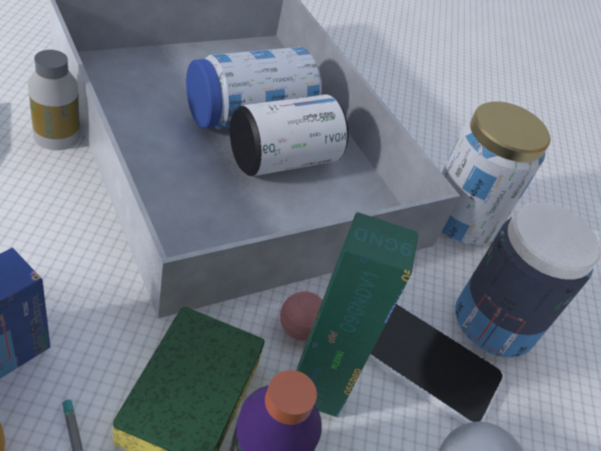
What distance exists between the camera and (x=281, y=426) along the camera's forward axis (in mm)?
409

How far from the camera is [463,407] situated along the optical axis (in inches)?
22.37

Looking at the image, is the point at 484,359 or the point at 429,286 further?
the point at 429,286

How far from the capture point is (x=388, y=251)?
419mm

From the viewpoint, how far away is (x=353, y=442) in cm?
53.5

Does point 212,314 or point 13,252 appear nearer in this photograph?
point 13,252

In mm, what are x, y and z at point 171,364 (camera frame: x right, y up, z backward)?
(-98, -106, -511)

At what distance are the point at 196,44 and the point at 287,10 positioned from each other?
12.8 cm

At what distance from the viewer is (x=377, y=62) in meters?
0.934

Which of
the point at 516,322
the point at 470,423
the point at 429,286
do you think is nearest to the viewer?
the point at 470,423

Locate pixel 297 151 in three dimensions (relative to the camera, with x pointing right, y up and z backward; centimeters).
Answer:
(-0.3, 7.6, -69.0)

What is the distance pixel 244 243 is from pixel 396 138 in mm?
248

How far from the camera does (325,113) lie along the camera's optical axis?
0.700m

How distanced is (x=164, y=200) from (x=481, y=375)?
0.344m

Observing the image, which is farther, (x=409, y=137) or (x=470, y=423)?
(x=409, y=137)

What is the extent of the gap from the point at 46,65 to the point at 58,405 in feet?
1.038

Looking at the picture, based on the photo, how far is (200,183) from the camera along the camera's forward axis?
27.34 inches

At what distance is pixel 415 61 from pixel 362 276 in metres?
0.607

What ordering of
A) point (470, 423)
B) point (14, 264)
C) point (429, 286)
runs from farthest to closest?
point (429, 286) → point (470, 423) → point (14, 264)

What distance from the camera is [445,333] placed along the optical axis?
2.066 ft

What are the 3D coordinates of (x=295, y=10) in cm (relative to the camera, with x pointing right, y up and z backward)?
(-0.6, 27.6, -85.9)

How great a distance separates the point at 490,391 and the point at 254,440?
0.257 m

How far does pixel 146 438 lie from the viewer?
0.468 metres
